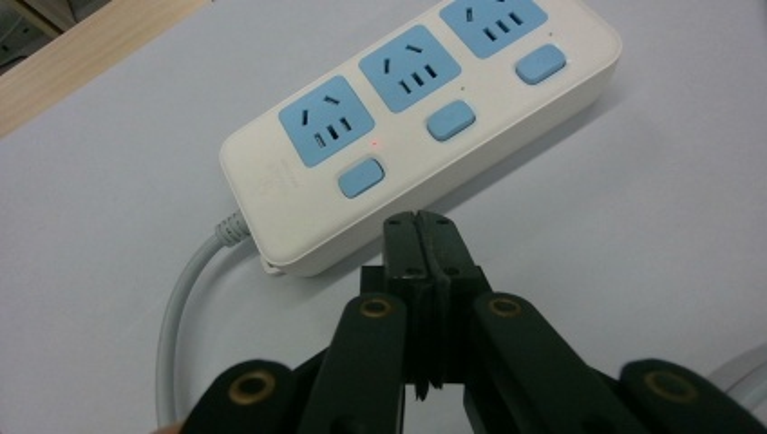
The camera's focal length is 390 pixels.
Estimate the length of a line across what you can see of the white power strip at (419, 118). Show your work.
Actual size ≈ 7.4 cm
Edge pixels: (373, 44), (460, 183)
Apparent size = √((460 − 373)² + (183 − 44)²) = 164 px
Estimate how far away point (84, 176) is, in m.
0.228
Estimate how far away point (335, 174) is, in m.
0.159
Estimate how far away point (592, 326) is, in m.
0.149
